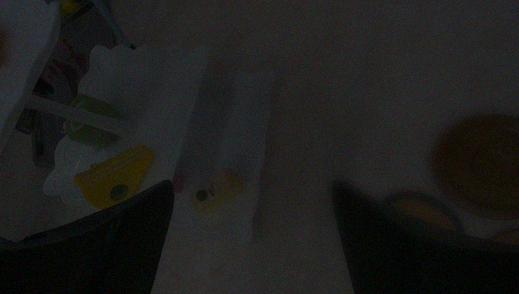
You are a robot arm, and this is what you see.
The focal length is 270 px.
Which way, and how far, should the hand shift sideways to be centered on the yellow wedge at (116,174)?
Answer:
Left: 137 mm.
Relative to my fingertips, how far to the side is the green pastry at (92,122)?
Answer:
Left: 163 mm.
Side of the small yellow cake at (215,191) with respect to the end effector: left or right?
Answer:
Left.
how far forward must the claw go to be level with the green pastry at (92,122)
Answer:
Around 109 mm.
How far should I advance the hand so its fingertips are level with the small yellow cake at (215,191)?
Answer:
Around 101 mm.
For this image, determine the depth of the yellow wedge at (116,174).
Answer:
Around 259 mm.
